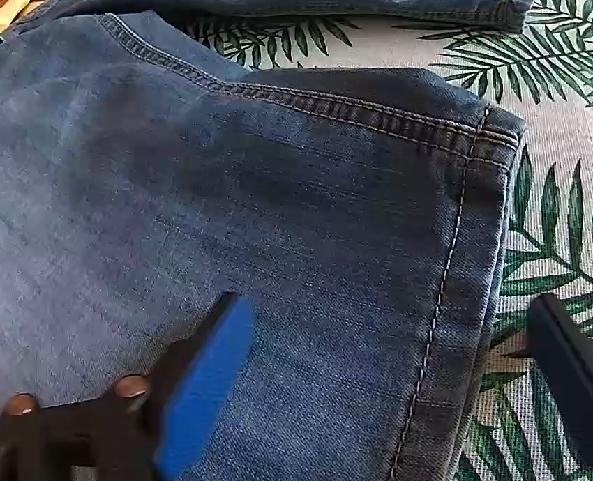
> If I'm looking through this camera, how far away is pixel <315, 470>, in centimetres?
Pixel <315, 470> sits about 9.8 cm away.
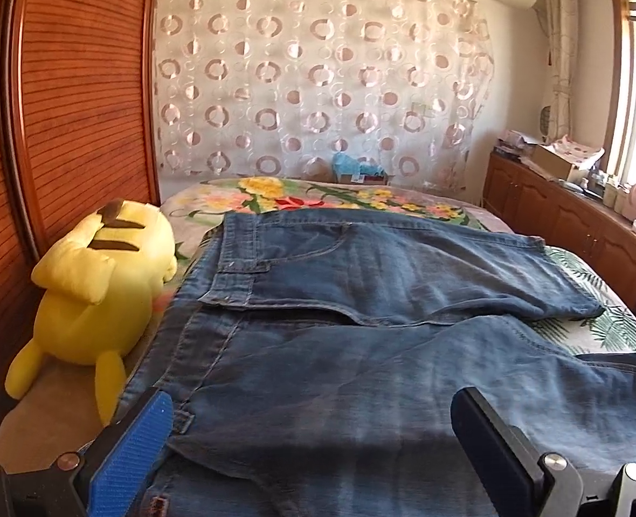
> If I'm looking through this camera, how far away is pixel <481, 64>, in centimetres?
Pixel <481, 64> sits about 176.6 cm away.
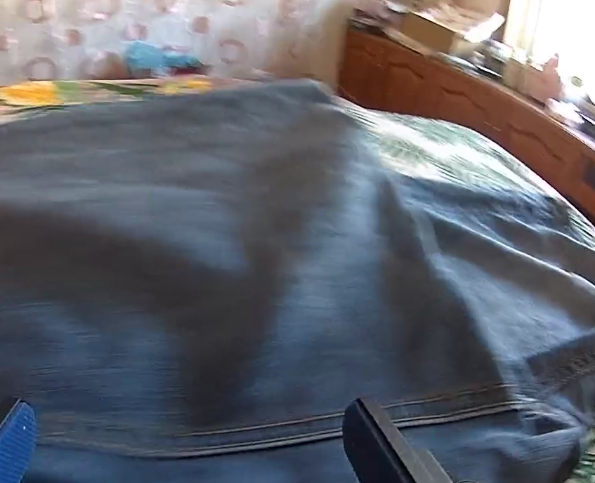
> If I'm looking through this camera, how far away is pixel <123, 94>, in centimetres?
Pixel <123, 94> sits about 116.3 cm away.
